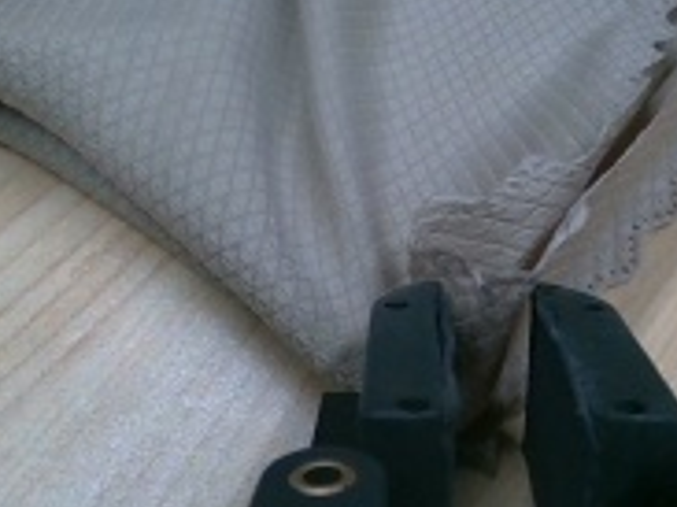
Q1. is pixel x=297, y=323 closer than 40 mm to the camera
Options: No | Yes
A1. No

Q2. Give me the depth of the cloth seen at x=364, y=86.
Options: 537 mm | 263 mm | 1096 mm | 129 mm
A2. 129 mm

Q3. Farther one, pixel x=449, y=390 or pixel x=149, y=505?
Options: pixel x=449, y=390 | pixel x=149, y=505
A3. pixel x=149, y=505

